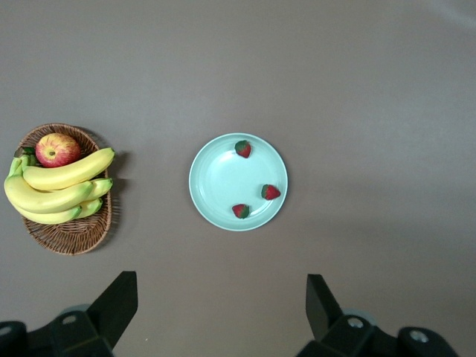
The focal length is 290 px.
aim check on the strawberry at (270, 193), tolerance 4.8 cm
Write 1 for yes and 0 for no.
0
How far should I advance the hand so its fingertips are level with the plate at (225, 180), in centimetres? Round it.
44 cm
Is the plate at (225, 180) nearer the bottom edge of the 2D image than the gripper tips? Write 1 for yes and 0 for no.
0
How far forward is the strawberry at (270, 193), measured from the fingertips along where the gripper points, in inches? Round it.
16 in
